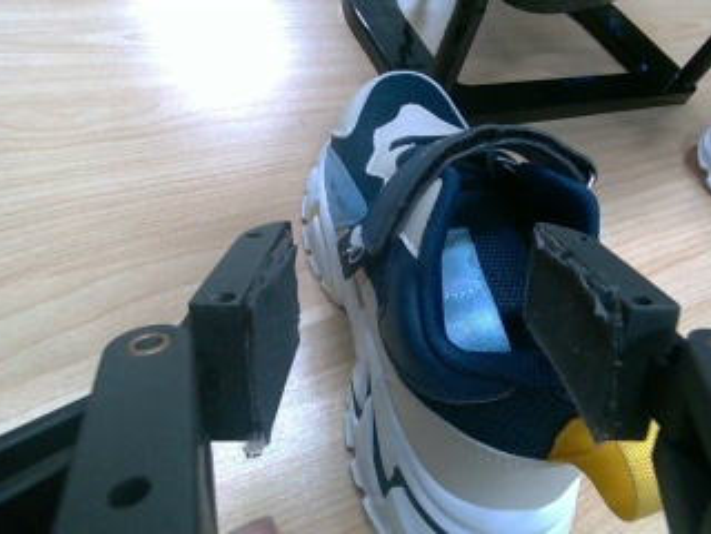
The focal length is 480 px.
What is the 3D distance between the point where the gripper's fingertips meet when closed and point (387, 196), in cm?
5.3

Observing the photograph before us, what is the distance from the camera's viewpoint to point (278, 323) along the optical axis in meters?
0.093

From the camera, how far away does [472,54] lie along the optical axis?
355 millimetres

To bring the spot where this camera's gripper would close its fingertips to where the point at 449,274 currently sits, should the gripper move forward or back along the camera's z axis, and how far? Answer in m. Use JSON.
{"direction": "forward", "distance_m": 0.064}

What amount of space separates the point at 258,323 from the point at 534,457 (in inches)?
3.57

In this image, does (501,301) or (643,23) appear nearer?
(501,301)

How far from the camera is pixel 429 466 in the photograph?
14.6 cm

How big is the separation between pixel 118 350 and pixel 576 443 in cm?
9.8

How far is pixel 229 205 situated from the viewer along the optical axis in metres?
0.237

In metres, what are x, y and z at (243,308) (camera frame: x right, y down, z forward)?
(-0.017, 0.006, 0.076)

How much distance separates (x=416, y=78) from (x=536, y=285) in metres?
0.172

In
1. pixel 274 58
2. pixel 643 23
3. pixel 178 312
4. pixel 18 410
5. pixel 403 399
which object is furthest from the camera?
pixel 643 23

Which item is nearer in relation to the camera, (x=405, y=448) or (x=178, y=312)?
(x=405, y=448)

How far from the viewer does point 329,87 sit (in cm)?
30.1

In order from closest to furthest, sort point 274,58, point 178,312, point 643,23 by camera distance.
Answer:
point 178,312
point 274,58
point 643,23

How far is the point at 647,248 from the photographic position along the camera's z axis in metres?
0.280

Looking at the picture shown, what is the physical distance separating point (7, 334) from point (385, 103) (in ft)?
0.596

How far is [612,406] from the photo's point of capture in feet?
0.253

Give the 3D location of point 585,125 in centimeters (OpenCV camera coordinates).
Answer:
(16.5, -10.1, 33.6)

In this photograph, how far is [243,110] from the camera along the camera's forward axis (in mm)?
275

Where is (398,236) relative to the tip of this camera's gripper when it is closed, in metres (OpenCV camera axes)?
(0.003, -0.005, 0.041)

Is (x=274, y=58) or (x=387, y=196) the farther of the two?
(x=274, y=58)

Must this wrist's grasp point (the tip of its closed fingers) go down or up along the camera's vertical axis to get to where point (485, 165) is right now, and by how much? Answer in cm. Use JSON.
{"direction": "up", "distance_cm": 3.1}

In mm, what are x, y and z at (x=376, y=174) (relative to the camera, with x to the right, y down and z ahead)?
(9, -37, 194)

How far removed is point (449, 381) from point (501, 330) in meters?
0.041

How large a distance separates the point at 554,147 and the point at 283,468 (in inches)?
5.82

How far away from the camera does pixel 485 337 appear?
15.7cm
